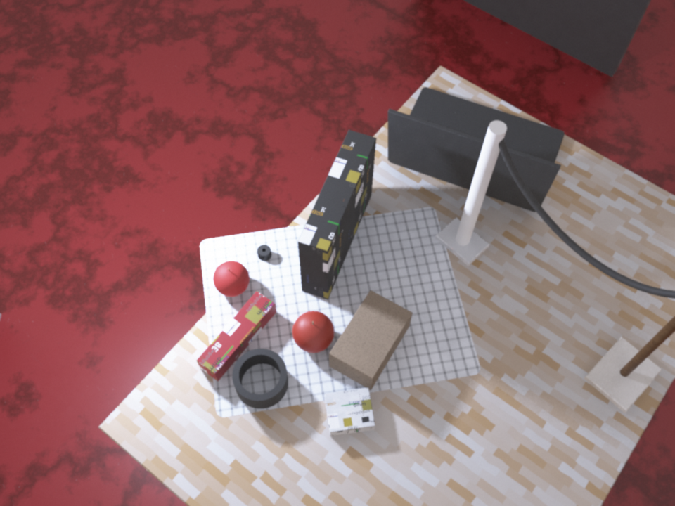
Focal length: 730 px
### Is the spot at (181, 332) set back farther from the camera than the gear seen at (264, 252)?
Yes.

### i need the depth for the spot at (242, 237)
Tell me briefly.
Roughly 5.0ft from the viewpoint.

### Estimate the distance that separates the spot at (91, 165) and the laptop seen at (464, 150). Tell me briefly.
approx 4.6ft

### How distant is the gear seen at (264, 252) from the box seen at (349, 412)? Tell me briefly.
Roughly 1.2ft.

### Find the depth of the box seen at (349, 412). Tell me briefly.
Roughly 4.3ft from the viewpoint.

